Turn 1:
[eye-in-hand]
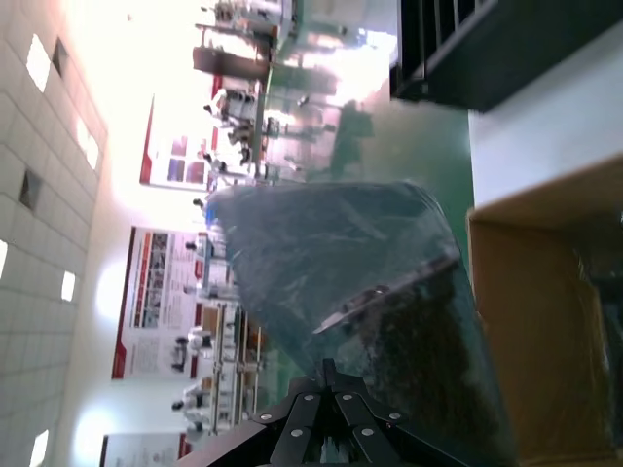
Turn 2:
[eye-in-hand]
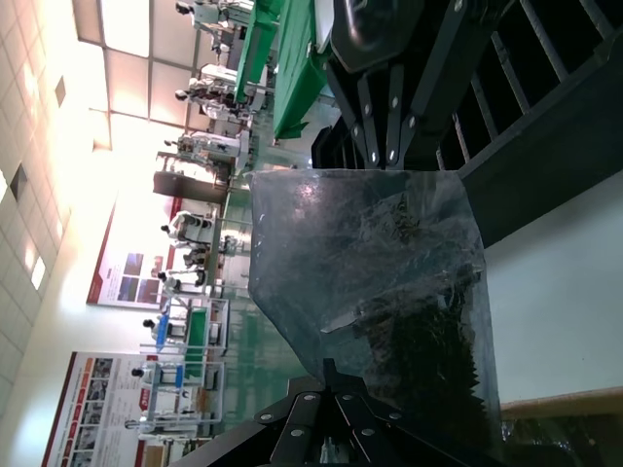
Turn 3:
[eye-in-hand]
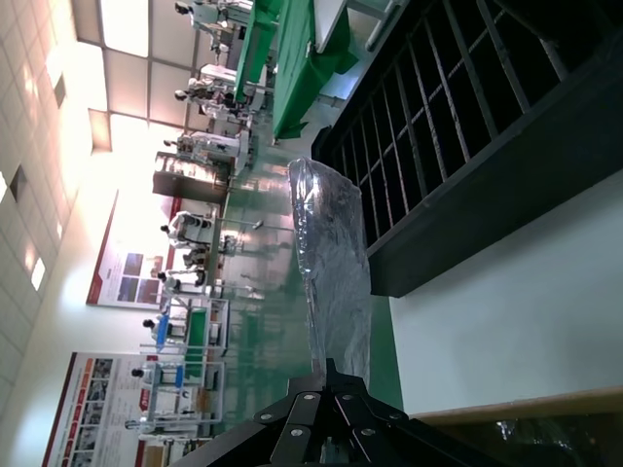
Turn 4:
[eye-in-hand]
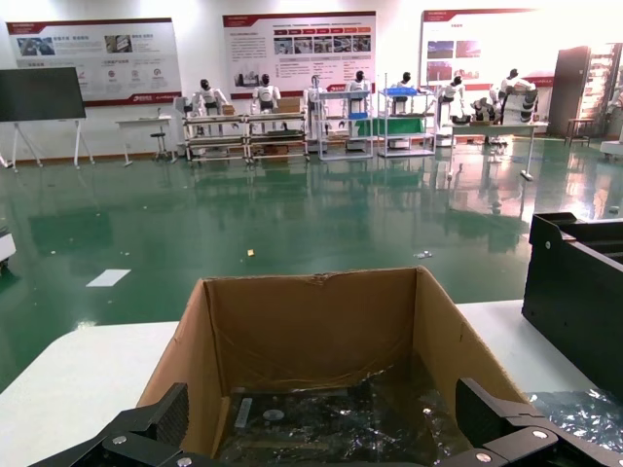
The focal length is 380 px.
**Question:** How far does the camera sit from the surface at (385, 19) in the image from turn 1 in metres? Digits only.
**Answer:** 2.96

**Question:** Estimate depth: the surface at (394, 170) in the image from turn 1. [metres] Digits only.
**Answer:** 2.61

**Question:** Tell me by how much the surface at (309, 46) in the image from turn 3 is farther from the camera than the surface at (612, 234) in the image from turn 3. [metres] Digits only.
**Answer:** 1.21

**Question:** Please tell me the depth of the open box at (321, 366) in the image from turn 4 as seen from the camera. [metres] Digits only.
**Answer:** 0.44

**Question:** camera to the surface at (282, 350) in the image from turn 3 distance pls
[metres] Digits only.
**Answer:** 4.00

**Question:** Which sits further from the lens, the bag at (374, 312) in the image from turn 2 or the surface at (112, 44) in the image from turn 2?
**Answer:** surface at (112, 44) in the image from turn 2

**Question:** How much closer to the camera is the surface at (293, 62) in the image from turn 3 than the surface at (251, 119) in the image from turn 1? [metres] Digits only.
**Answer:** 3.02

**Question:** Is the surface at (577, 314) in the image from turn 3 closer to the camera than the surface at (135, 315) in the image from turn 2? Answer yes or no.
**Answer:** Yes

